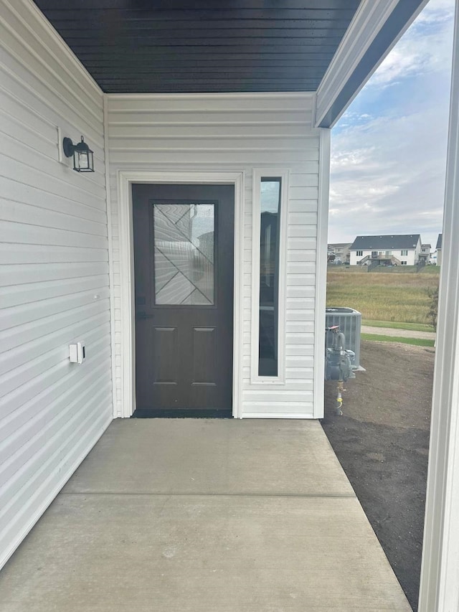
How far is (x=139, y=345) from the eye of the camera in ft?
10.6

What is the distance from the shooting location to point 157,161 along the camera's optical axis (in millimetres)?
2980

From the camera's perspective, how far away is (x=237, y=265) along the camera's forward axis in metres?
3.06

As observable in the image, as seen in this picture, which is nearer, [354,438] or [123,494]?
[123,494]

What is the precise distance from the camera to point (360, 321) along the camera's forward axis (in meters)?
3.00

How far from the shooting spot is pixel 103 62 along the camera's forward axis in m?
2.43

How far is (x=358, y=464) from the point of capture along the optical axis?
2.47 m

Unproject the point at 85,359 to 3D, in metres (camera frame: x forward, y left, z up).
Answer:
(2.56, 1.01, -0.37)

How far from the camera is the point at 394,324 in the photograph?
2.32 metres

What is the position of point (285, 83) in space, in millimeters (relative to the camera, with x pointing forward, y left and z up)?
(2734, -417, 1668)

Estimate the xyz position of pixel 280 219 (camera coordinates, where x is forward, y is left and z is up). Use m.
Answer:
(3.03, -0.43, 0.71)

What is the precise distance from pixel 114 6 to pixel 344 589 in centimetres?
296

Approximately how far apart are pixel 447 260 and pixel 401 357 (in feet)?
4.33

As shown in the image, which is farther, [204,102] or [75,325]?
[204,102]

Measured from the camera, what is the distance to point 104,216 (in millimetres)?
2934

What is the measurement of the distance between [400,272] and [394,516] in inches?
53.3

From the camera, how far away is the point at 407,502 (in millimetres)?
2059

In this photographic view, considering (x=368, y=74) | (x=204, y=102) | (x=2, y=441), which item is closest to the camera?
(x=2, y=441)

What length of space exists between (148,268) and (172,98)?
4.51ft

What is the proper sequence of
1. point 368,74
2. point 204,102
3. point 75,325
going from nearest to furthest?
point 368,74, point 75,325, point 204,102

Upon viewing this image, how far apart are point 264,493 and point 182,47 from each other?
9.01ft

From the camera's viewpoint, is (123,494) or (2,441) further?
(123,494)

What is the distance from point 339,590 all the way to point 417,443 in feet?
3.59
